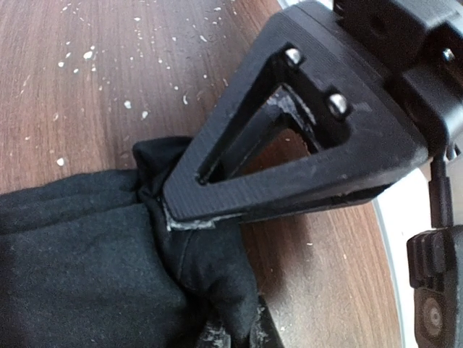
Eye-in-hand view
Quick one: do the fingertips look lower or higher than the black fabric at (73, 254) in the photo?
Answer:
Lower
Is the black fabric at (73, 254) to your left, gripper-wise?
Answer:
Yes
